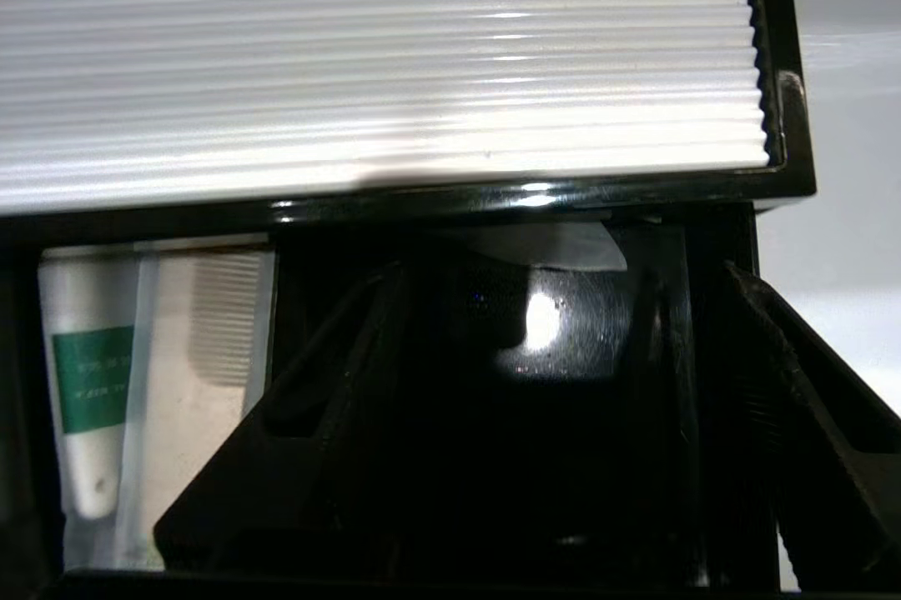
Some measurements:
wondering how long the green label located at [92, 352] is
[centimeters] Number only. 2.7
